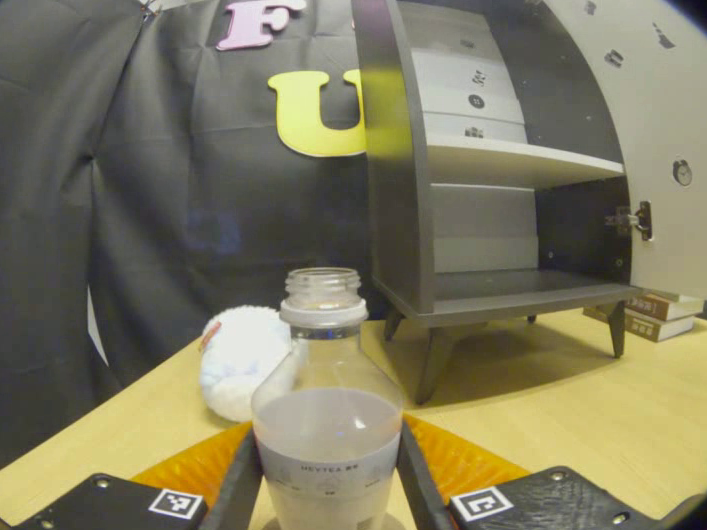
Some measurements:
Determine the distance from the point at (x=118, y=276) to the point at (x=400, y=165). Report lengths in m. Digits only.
0.741
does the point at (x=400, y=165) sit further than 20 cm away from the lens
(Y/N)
Y.
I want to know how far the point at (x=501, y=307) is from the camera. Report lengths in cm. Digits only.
31.0
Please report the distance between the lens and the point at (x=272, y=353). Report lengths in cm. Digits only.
31.3
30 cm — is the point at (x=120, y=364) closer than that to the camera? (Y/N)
N.
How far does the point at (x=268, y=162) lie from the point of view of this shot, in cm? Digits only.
71.4
